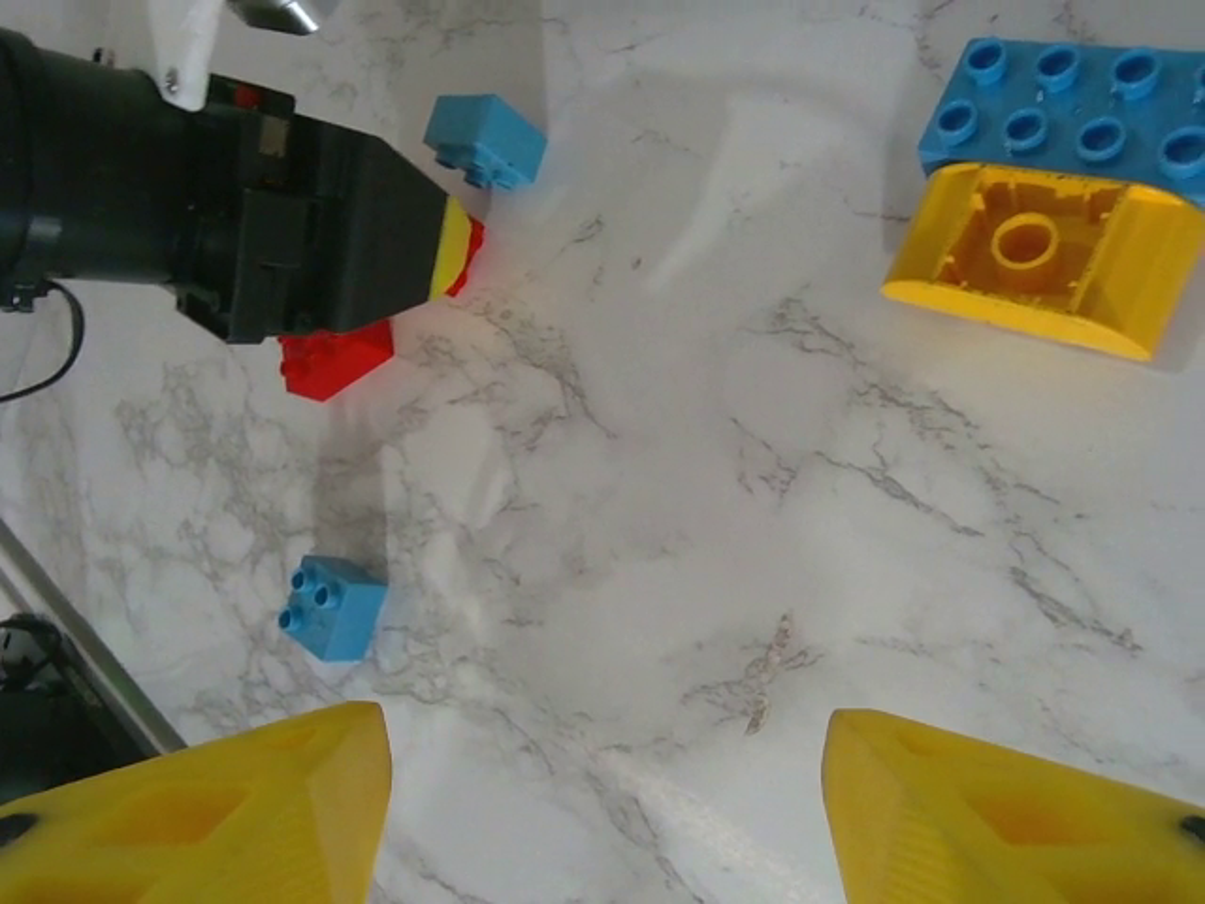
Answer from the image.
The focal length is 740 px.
### The small blue lego @ (479, 136) — how long is it?
It's 44 mm long.

### What's the minimum gripper opening that fits around the small blue lego @ (479, 136)?
The small blue lego @ (479, 136): about 28 mm.

### Order the yellow lego @ (1064, 258) and the small blue lego @ (479, 136) by distance to the camera: which is closest?
The yellow lego, I think.

### Give me the range from the camera to the red lego @ (324, 362).
The red lego @ (324, 362) sits about 307 mm away.

